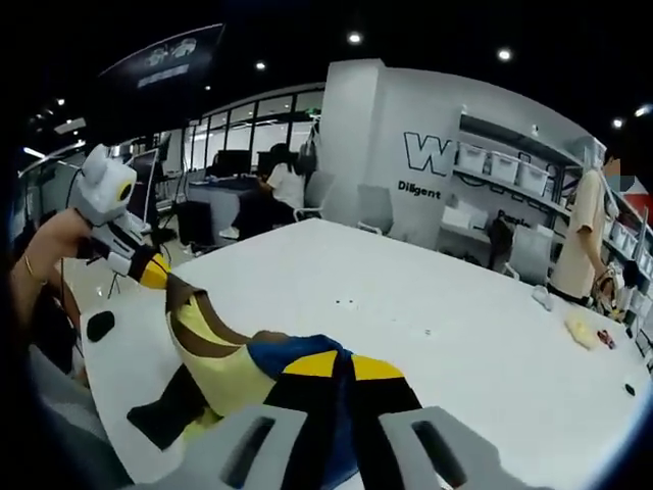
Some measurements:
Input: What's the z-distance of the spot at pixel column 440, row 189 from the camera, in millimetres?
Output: The depth is 2228 millimetres.
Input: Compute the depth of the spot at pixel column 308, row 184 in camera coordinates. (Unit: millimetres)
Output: Around 2270 millimetres.
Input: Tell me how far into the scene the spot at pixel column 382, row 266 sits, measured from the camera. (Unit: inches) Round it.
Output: Approximately 28 inches.
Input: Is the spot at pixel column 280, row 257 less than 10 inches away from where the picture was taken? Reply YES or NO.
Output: NO
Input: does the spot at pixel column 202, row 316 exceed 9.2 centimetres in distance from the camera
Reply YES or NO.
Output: YES
